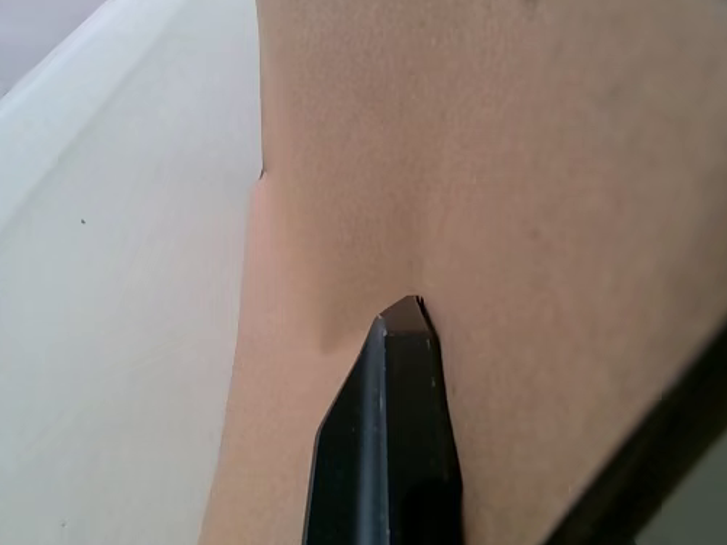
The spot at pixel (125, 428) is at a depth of 16 centimeters.
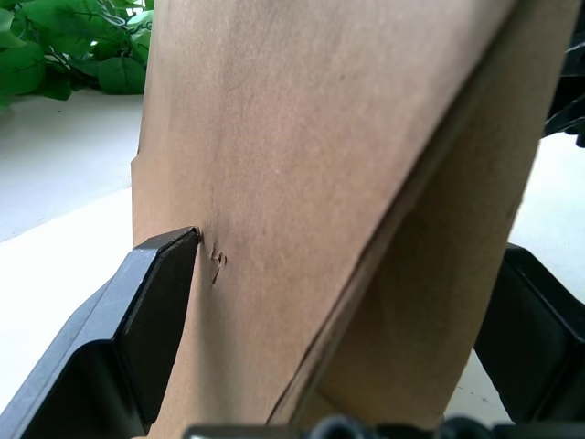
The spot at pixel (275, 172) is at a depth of 7 centimeters.
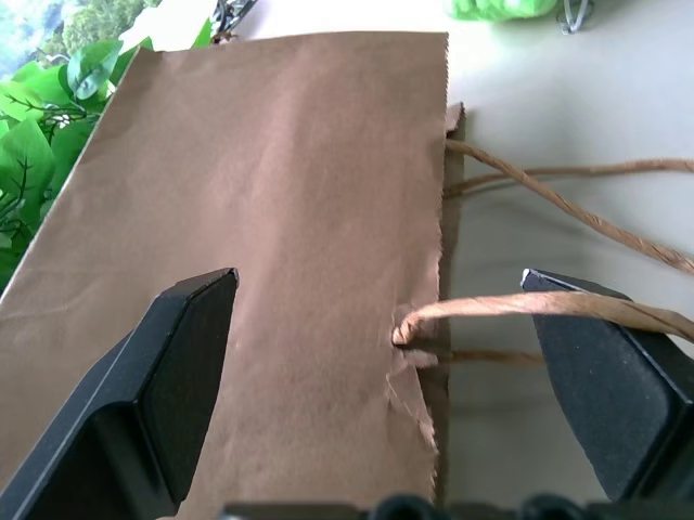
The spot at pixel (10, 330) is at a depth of 14 centimeters.
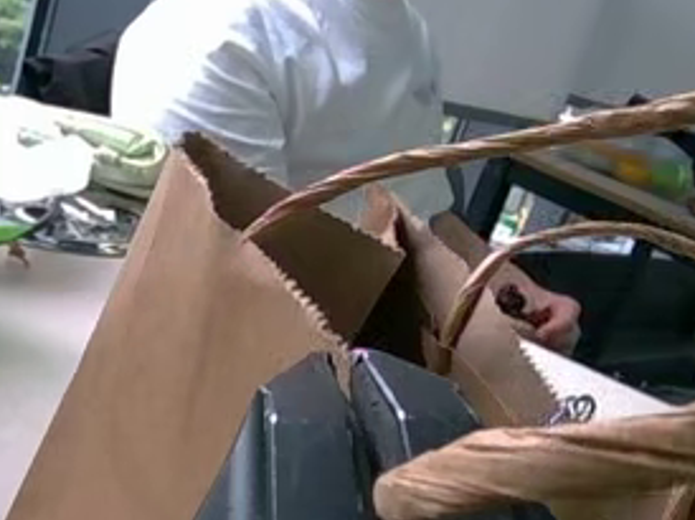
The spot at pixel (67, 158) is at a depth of 60 centimeters.
